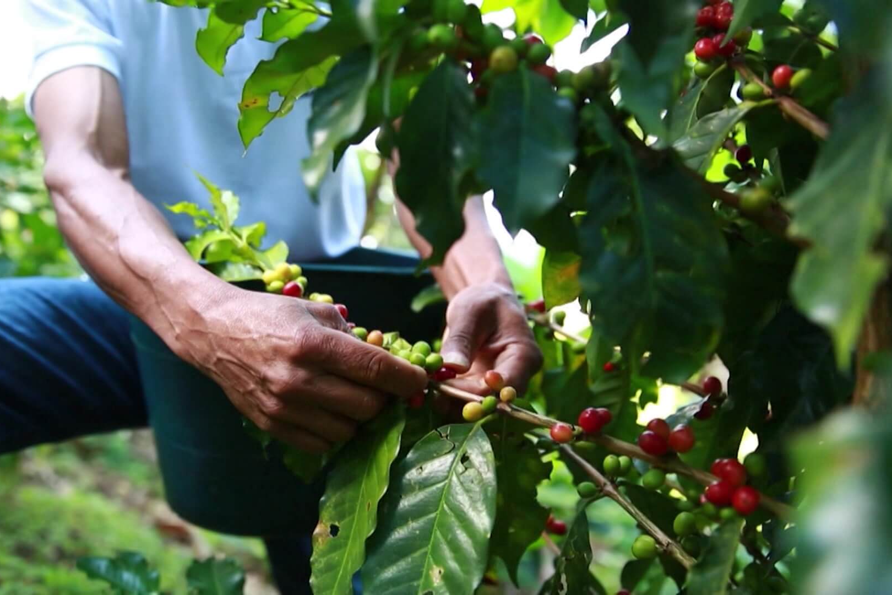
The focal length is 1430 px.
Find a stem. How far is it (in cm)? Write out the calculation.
Position in the image: (613, 446)
Opposite edges: (436, 382), (791, 509)
Span in the image = √((791 − 436)² + (509 − 382)²) = 377 px
Physical span ≈ 26.8 cm
Depth = focal length × physical span / span in the image = 1430 × 26.8 / 377 = 101.7 cm
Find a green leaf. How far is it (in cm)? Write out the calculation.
Position in the image: (437, 156)
Opposite edges: (430, 259), (445, 60)
Span in the image = √((445 − 430)² + (259 − 60)²) = 200 px
Physical span ≈ 12.2 cm
Depth = focal length × physical span / span in the image = 1430 × 12.2 / 200 = 87.2 cm
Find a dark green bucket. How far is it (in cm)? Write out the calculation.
Position in the image: (216, 429)
Opposite edges: (169, 505), (406, 255)
Span in the image = √((406 − 169)² + (505 − 255)²) = 344 px
Physical span ≈ 35.9 cm
Depth = focal length × physical span / span in the image = 1430 × 35.9 / 344 = 149.2 cm
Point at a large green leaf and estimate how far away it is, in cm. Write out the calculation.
Position in the image: (653, 263)
Opposite edges: (598, 108), (678, 379)
Span in the image = √((678 − 598)² + (379 − 108)²) = 283 px
Physical span ≈ 17.3 cm
Depth = focal length × physical span / span in the image = 1430 × 17.3 / 283 = 87.4 cm
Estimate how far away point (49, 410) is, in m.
1.570
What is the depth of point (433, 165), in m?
0.876
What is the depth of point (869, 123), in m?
0.729
